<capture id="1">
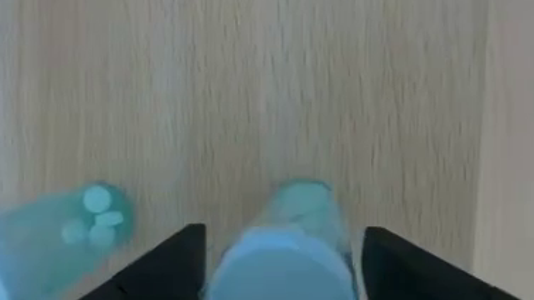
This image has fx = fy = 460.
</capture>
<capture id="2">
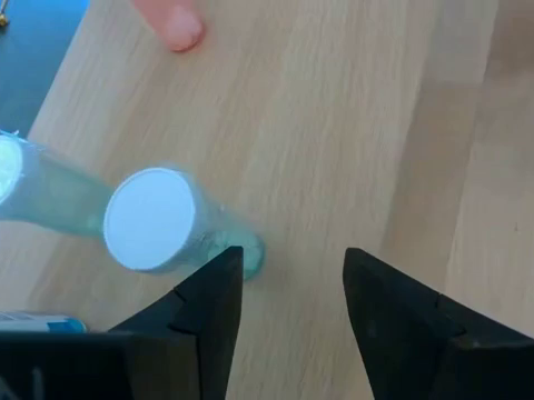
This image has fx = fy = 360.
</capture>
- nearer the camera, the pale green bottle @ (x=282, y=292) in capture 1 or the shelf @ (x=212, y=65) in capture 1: the pale green bottle
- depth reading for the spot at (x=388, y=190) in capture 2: 134 mm
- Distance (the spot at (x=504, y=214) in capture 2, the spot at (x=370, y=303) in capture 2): 220 mm
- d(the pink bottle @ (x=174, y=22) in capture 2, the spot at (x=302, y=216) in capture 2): 110 mm
